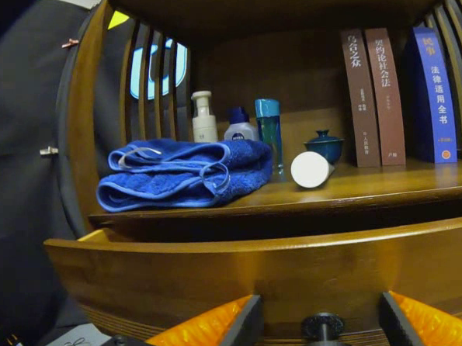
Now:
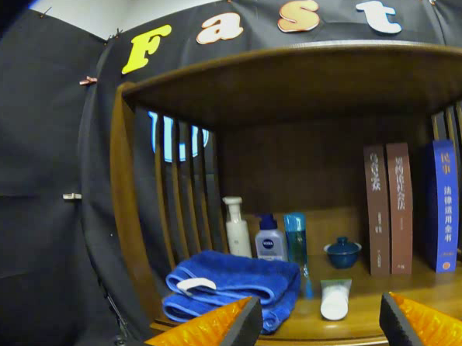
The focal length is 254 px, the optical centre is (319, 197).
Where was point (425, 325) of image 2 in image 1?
on the gripper
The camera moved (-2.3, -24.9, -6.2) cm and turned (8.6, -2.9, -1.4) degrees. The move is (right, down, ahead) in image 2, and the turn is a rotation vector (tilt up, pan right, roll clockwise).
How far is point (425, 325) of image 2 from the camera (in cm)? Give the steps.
Match in image 1: it moves with the camera, so can't triangulate
Depth ≈ 9.6 cm
